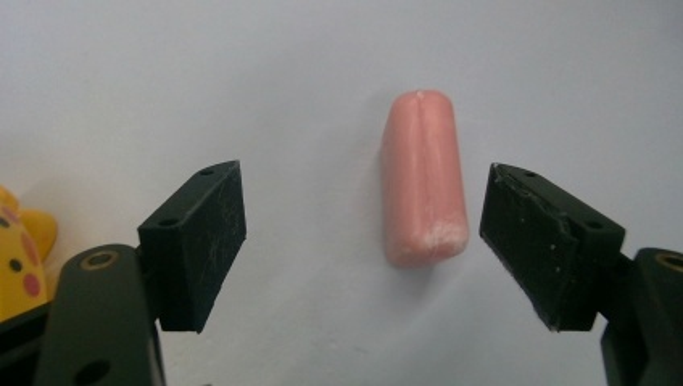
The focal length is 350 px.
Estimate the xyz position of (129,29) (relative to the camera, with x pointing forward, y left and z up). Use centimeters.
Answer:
(23.7, 14.4, 11.2)

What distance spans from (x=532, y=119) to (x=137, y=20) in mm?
272

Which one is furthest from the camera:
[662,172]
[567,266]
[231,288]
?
[662,172]

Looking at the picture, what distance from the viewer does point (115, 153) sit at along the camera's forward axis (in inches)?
8.20

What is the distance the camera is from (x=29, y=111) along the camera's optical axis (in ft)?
0.712

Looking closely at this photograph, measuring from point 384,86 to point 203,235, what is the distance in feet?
0.567

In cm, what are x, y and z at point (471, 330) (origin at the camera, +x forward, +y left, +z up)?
(17.8, -6.7, -7.1)

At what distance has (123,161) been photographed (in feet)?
0.679

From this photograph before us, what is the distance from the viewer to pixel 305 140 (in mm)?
211

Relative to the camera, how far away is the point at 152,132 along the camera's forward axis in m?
0.213

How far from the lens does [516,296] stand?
18.3cm

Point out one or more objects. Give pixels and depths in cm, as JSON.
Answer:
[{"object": "pink toy sausage", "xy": [422, 177], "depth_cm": 14.7}]

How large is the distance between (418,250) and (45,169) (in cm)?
21.9

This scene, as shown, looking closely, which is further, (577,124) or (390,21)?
(390,21)

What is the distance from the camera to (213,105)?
21.9 centimetres

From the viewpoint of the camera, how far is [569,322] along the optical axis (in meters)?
0.076

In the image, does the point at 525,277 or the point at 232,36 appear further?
the point at 232,36

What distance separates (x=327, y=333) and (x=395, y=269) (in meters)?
0.048
